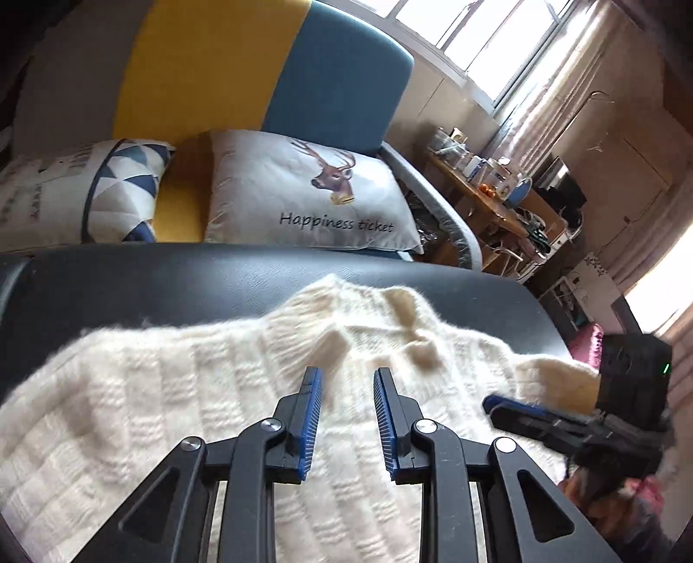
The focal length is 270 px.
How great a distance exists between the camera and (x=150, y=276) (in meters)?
0.151

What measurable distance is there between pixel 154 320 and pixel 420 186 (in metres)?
0.681

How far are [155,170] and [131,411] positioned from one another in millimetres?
508

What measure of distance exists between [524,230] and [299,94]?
122.1 cm

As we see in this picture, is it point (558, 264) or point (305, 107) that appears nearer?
point (305, 107)

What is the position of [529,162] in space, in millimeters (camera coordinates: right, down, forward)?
(1058, -810, 1100)

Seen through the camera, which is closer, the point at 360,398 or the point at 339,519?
the point at 339,519

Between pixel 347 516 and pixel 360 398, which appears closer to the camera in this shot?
pixel 347 516

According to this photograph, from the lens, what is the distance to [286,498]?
0.102m

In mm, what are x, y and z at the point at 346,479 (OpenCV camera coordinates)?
(1, 96, 121)

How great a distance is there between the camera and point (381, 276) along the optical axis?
27.7cm

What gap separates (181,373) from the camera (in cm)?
11.3

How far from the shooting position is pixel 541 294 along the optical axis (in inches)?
82.79

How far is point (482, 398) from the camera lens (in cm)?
21.2

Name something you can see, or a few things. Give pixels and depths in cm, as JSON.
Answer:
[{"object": "cream sweater", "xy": [225, 415], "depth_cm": 11.4}]

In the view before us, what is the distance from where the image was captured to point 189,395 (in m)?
0.109

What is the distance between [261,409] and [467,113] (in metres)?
1.504

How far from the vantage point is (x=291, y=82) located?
47.2 centimetres
